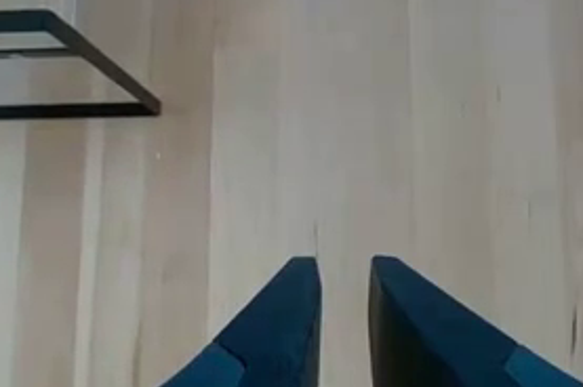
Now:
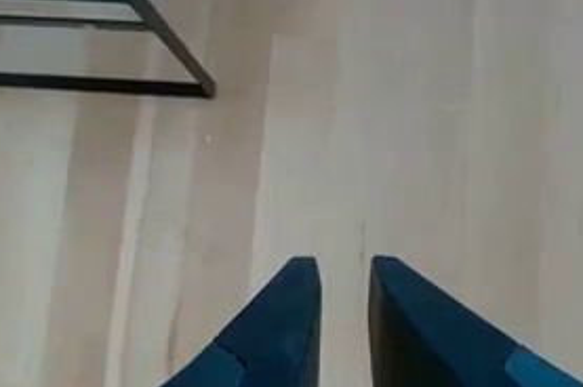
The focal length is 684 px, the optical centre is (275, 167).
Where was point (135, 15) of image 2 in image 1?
[57, 42]
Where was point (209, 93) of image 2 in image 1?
[154, 111]
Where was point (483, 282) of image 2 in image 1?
[437, 276]
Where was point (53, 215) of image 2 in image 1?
[10, 244]
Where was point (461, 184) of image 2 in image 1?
[409, 180]
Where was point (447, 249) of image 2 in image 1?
[399, 246]
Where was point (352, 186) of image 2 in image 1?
[302, 191]
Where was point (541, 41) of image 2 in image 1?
[477, 33]
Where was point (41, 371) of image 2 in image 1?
out of view
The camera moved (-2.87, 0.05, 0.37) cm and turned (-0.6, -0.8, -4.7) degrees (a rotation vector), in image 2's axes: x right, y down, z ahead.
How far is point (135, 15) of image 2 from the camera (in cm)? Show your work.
Same point in image 1: (57, 42)
Lens distortion: small
With the camera's turn undone = (57, 42) rotated by (0.6, 0.8, 4.7) degrees = (78, 18)
Parallax in x = 78 - 135 = -57 px
Pixels from centre = 78 - 275 = -197 px
Depth = (focal length * move right - pixels from centre * move ahead) / parallax = (684 * (-2.87) - (-197) * 0.37) / (-57) = (-1963.08 - (-72.89)) / (-57) = -1890.19 / (-57) = 33.2 cm
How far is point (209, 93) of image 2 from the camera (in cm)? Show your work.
Same point in image 1: (154, 111)
Lens distortion: small
With the camera's turn undone = (154, 111) rotated by (0.6, 0.8, 4.7) degrees = (169, 95)
Parallax in x = 169 - 209 = -40 px
Pixels from centre = 169 - 275 = -106 px
Depth = (focal length * move right - pixels from centre * move ahead) / parallax = (684 * (-2.87) - (-106) * 0.37) / (-40) = (-1963.08 - (-39.22)) / (-40) = -1923.86 / (-40) = 48.1 cm
